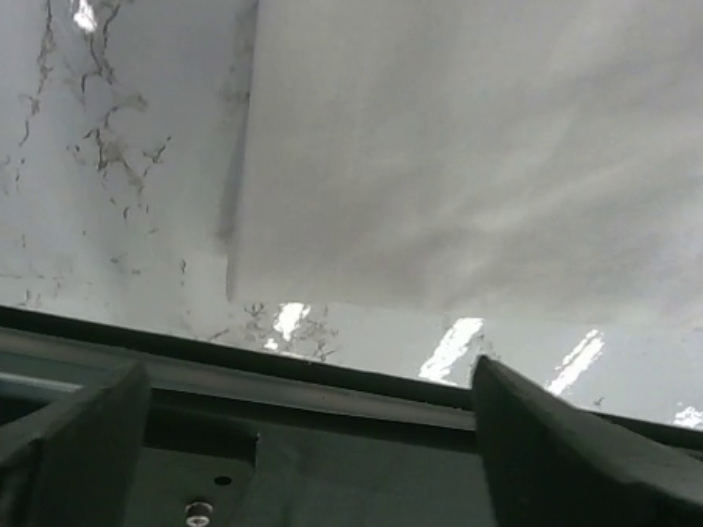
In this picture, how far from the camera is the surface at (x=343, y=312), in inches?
7.0 in
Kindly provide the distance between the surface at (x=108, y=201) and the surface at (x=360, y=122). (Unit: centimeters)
6.4 cm
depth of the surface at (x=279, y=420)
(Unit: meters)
0.208 m
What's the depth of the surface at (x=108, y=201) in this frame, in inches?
5.8 in
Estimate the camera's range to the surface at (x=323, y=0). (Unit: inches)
4.9 in
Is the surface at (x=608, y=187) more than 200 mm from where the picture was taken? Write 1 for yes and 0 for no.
0
